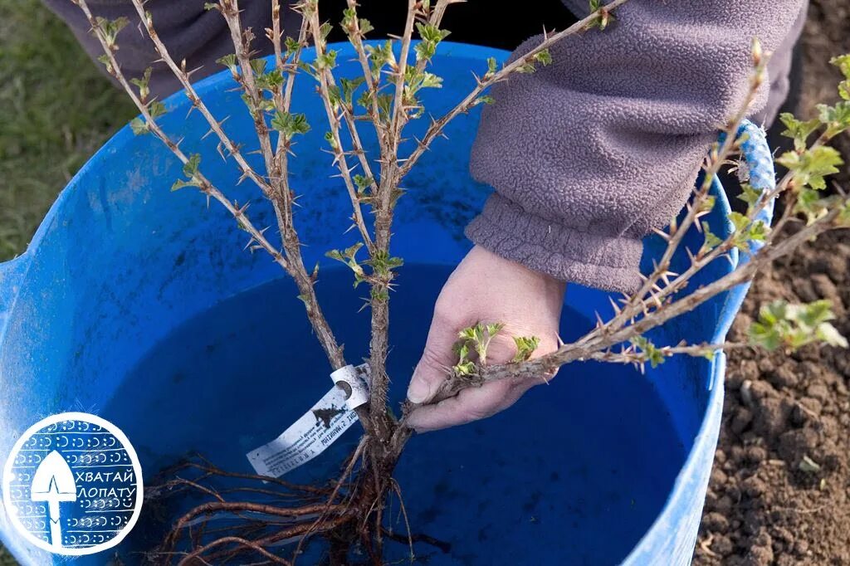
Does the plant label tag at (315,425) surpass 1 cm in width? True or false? True.
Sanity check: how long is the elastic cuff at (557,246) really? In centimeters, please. I'd put the elastic cuff at (557,246) at 10.5 cm.
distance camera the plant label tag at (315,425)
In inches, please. It's 36.7 in away.
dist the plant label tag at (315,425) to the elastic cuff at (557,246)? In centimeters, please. About 24.3 cm apart.
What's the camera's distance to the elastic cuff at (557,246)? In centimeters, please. Roughly 79.1 cm from the viewpoint.
